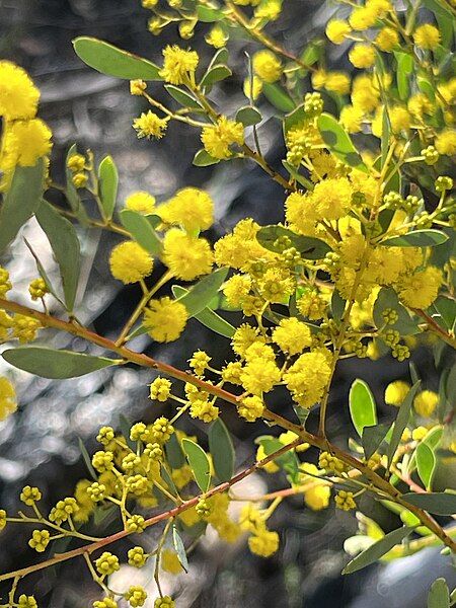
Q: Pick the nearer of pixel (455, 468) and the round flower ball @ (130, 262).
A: the round flower ball @ (130, 262)
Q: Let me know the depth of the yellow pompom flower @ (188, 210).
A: 23.6 centimeters
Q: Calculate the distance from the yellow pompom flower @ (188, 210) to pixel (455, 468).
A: 11.5 centimeters
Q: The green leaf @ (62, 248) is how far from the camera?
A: 23.0 centimeters
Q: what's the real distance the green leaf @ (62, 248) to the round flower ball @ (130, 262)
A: 1.3 centimeters
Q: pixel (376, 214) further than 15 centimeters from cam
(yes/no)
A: yes
